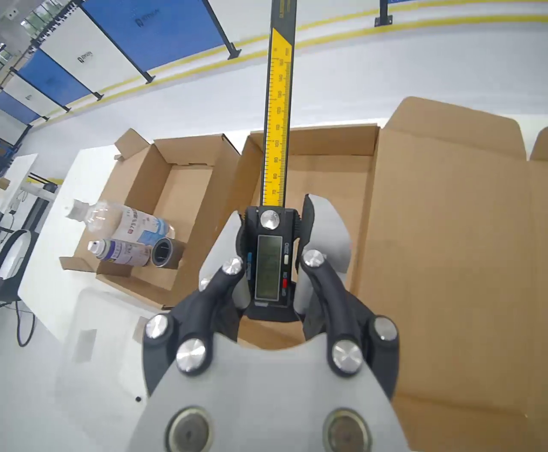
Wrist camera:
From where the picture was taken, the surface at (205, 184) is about 45.1 centimeters away.
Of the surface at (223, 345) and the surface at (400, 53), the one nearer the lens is the surface at (223, 345).
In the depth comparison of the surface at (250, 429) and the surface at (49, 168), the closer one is the surface at (250, 429).
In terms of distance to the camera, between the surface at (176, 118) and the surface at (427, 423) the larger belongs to the surface at (176, 118).
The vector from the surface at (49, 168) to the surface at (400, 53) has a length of 503.1 centimeters.
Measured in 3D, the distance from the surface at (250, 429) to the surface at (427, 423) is 22.8 centimeters.
